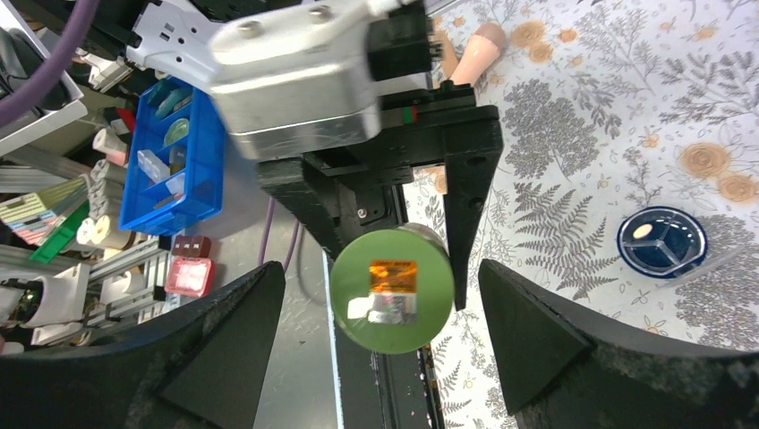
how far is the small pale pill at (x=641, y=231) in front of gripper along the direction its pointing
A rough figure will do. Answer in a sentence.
The fingertips would draw level with the small pale pill at (x=641, y=231) after a forward move of 16 cm.
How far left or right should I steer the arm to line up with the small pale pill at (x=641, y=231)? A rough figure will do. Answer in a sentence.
The left/right gap between the gripper fingers and the small pale pill at (x=641, y=231) measures 27 cm to the right.
